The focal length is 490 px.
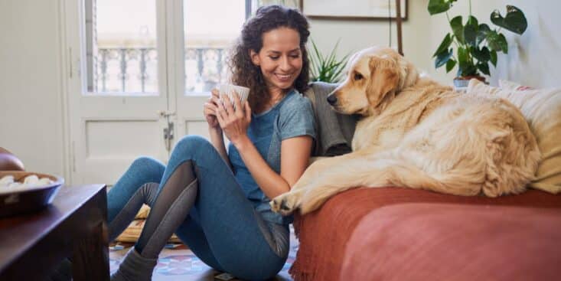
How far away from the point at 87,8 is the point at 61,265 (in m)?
2.41

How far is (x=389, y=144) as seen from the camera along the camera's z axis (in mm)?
1446

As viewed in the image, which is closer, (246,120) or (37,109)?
(246,120)

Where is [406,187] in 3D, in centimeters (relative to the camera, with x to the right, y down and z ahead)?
(29, 11, 114)

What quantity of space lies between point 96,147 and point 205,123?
75 centimetres

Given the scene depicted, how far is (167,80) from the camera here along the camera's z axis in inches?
130

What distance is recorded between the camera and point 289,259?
2.03 metres

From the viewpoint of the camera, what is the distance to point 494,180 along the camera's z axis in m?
1.11

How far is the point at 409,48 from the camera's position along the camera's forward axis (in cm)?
339

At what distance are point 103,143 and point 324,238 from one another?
8.45 ft

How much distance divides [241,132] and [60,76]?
90.0 inches

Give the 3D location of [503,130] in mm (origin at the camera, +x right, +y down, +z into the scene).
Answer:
(527, -24, 1151)

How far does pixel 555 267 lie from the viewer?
24.0 inches

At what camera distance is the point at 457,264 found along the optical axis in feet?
2.15

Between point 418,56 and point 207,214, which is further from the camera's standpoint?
point 418,56

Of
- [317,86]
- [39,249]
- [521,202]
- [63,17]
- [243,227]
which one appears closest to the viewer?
[39,249]

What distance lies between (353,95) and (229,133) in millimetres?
434

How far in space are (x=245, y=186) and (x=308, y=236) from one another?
0.42 m

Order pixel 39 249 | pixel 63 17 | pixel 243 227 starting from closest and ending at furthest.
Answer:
pixel 39 249 < pixel 243 227 < pixel 63 17

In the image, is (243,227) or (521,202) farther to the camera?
(243,227)

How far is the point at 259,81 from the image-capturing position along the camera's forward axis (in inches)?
61.6

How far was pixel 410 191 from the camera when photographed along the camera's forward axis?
3.61ft

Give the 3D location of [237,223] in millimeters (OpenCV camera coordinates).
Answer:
(-119, 230, 1353)
